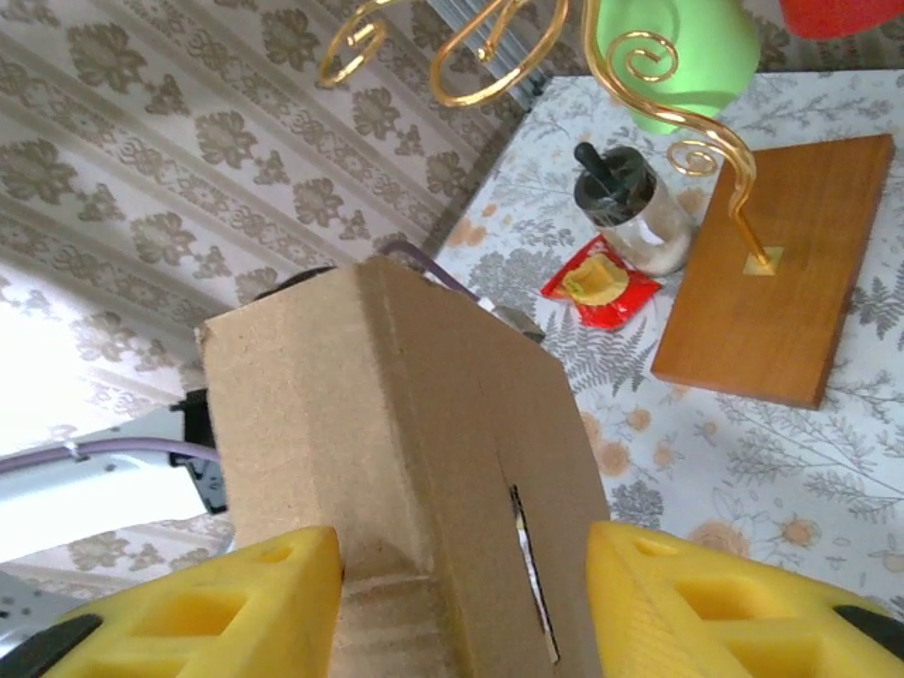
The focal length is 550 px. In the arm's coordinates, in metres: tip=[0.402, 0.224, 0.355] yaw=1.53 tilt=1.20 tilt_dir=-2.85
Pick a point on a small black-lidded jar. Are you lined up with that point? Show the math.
Small black-lidded jar: pixel (629, 205)
Going straight down, the gripper lands at: (463, 548)
Offset right in the picture ≈ -0.018 m (measured parallel to the ground, though from here the point appears right of the landing spot)
Offset up in the picture ≈ 0.309 m
Picture right, in the arm's axes = (cos(yaw), sin(yaw)) = (cos(1.53), sin(1.53)) = (0.041, 0.999)
Picture up, in the arm's axes = (-sin(yaw), cos(yaw)) = (-0.999, 0.041)
Move = offset right × picture right + offset up × picture up = -0.018 × (0.041, 0.999) + 0.309 × (-0.999, 0.041) = (-0.309, -0.005) m
Goal = tip + move = (0.402, 0.224) + (-0.309, -0.005) = (0.093, 0.219) m
Length of the move = √((-0.309)² + (-0.005)²) = 0.309 m
Lined up (within 0.02 m)? 0.309 ≥ 0.02, so no
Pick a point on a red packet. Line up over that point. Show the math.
Red packet: pixel (601, 281)
Going straight down, the gripper lands at: (463, 548)
Offset right in the picture ≈ -0.080 m (measured parallel to the ground, though from here the point appears right of the landing spot)
Offset up in the picture ≈ 0.314 m
Picture right, in the arm's axes = (cos(yaw), sin(yaw)) = (cos(1.53), sin(1.53)) = (0.041, 0.999)
Picture up, in the arm's axes = (-sin(yaw), cos(yaw)) = (-0.999, 0.041)
Move = offset right × picture right + offset up × picture up = -0.080 × (0.041, 0.999) + 0.314 × (-0.999, 0.041) = (-0.317, -0.067) m
Goal = tip + move = (0.402, 0.224) + (-0.317, -0.067) = (0.085, 0.157) m
Length of the move = √((-0.317)² + (-0.067)²) = 0.324 m
Already lined up (within 0.02 m)? 0.324 ≥ 0.02, so no
